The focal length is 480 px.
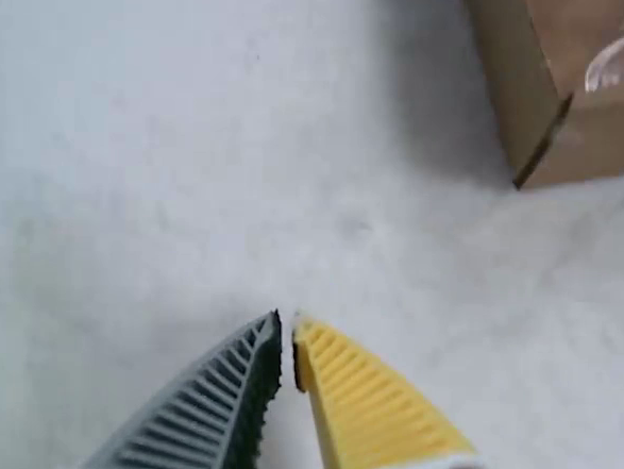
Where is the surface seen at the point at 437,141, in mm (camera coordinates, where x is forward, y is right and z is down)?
(193, 50, -37)

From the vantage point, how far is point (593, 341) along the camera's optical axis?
0.16 meters

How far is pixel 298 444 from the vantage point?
0.17 metres

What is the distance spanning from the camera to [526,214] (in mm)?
178

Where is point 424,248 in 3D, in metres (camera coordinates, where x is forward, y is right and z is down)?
(0.182, 0.043, 0.005)

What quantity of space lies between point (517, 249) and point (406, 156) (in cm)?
5.5

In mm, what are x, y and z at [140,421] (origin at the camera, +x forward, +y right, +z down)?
(89, -31, 34)

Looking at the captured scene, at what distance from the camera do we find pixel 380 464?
3.20 inches

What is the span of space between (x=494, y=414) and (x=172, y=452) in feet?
0.39

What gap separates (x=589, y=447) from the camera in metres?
0.15

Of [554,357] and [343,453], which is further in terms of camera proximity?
[554,357]

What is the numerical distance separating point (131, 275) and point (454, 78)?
159 millimetres

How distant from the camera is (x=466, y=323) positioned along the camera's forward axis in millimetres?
172

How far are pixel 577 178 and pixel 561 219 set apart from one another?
16 mm

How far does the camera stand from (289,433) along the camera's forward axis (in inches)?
6.82

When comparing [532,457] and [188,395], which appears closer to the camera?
[188,395]

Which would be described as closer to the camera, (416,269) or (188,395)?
(188,395)

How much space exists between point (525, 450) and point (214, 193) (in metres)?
0.15

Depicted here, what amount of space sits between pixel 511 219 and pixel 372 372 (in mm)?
101

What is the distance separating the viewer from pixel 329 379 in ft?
0.35

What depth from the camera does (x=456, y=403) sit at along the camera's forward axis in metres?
0.17
